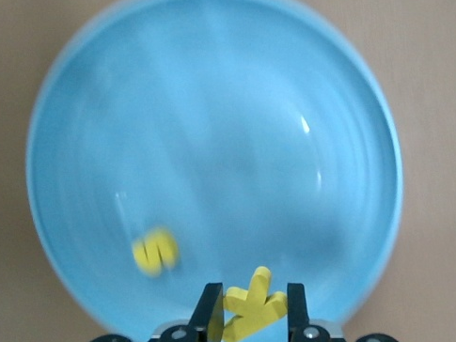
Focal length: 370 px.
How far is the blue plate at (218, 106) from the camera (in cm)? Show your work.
Real span ≈ 19.5 cm
Opposite edges: (26, 176), (397, 140)
Span in pixels = √((397 − 26)² + (176 − 140)²) = 373 px
Distance = focal length × real span ÷ span in pixels = 370 × 19.5 ÷ 373 = 19.3 cm
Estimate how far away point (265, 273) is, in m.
0.154
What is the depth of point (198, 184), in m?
0.209
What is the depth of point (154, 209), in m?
0.213
